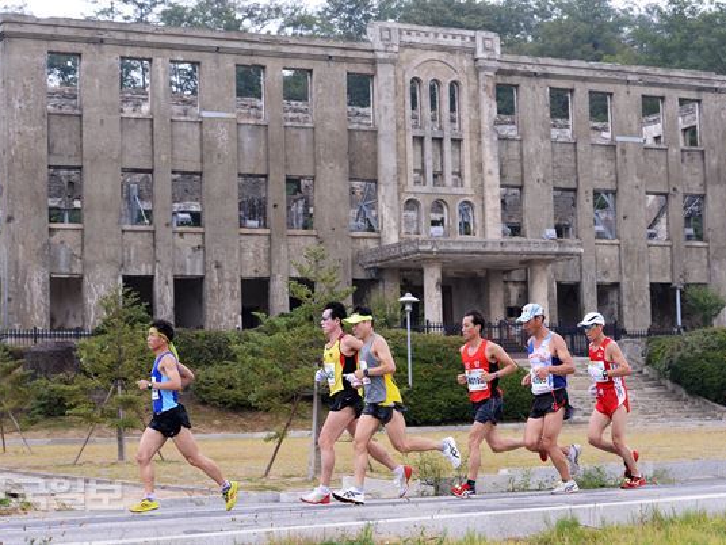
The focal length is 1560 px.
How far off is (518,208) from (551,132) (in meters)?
3.07

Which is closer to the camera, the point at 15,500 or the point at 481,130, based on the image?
the point at 15,500

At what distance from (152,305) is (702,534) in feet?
129

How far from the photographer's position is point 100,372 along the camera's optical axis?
89.8ft

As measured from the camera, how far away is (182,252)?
164 feet

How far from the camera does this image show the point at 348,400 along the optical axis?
16.4 meters

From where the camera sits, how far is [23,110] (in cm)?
4810

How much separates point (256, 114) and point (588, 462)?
107 ft

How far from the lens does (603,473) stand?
756 inches

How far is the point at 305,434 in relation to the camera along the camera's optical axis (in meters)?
37.4

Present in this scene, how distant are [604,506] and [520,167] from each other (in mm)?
42562

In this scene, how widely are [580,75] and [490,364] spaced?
40.4 meters

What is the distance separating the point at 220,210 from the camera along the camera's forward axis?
50.4 m

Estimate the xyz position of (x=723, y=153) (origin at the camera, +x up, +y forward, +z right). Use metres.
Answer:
(4.50, 59.18, 13.69)

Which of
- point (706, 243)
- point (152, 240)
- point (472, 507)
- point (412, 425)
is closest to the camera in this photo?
point (472, 507)

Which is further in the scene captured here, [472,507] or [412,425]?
[412,425]

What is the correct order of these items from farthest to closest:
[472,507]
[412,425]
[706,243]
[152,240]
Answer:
[706,243], [152,240], [412,425], [472,507]

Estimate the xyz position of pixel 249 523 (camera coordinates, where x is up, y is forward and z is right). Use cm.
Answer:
(-218, 1357, -98)

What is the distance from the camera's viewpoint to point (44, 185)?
48.2 metres

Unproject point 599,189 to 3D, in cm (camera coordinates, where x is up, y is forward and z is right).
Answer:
(302, 5661, 857)

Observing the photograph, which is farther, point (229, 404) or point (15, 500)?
point (229, 404)

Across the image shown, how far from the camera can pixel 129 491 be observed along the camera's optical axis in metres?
19.2

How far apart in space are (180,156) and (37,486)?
31136 millimetres
